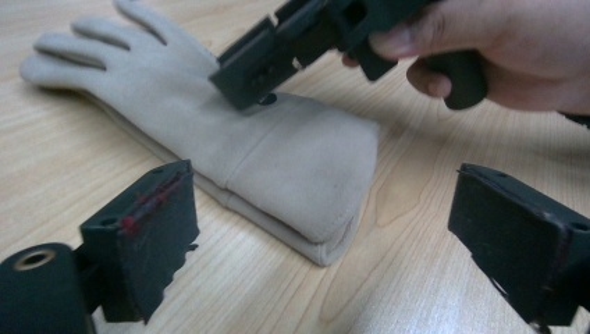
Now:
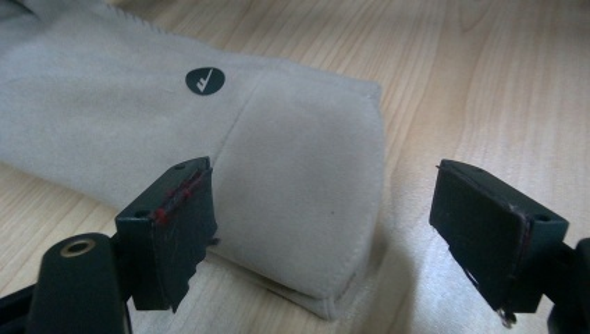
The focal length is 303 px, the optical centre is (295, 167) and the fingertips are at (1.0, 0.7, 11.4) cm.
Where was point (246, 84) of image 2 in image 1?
[291, 103]
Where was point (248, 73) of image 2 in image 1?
[293, 99]
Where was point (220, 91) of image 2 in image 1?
[272, 104]
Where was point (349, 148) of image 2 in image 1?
[353, 149]
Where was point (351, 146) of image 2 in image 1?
[354, 149]
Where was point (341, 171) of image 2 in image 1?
[345, 162]
